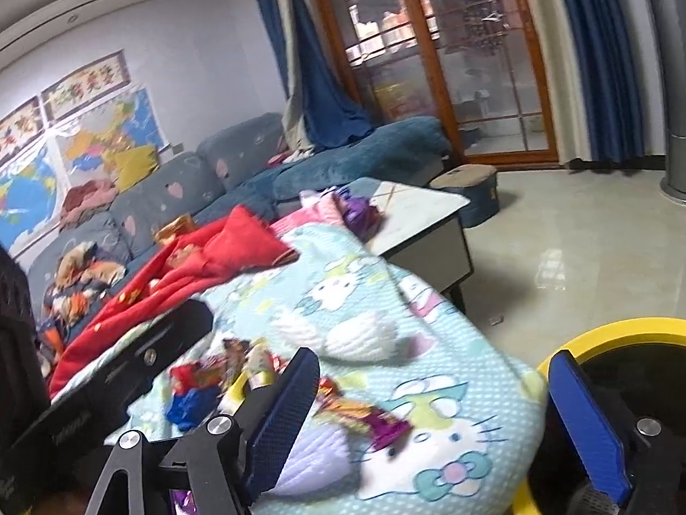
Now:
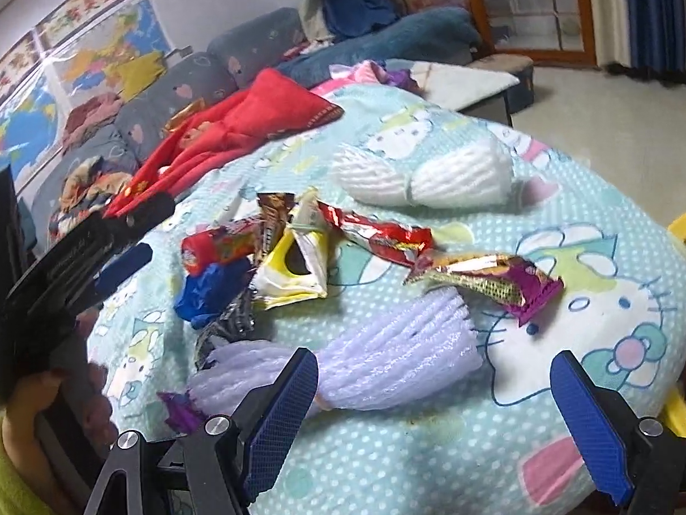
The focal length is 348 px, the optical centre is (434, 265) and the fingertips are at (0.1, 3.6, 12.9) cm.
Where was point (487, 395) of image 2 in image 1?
[353, 492]
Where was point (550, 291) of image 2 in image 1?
[398, 429]
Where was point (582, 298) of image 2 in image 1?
[425, 433]
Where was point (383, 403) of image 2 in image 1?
[288, 490]
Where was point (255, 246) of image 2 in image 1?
[222, 378]
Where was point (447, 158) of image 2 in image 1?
[349, 324]
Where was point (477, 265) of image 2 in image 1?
[352, 410]
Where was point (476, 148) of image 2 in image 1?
[366, 319]
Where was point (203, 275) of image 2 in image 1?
[186, 395]
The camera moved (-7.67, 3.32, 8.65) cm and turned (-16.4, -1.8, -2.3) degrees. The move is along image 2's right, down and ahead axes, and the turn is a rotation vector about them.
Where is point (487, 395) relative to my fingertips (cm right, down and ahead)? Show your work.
Same point in image 1: (353, 492)
Lens distortion: too large to triangulate
Depth ≈ 14.6 cm
Right of the camera ≈ 2.4 cm
Down from the camera ≈ 5.8 cm
Offset = (right, down, depth) - fingertips = (2.4, 5.8, 14.6) - (0.1, 3.6, 12.9) = (2.3, 2.2, 1.7) cm
If I closed now, would that point be between the fingertips? no
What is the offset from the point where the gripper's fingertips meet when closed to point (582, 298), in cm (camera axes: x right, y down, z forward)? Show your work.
Same point in image 1: (425, 433)
Lens distortion: too large to triangulate
Depth ≈ 16.3 cm
Right of the camera ≈ 7.4 cm
Down from the camera ≈ 1.7 cm
Offset = (right, down, depth) - fingertips = (7.4, 1.7, 16.3) - (0.1, 3.6, 12.9) = (7.3, -1.9, 3.4) cm
If I closed now, would that point be between the fingertips? no
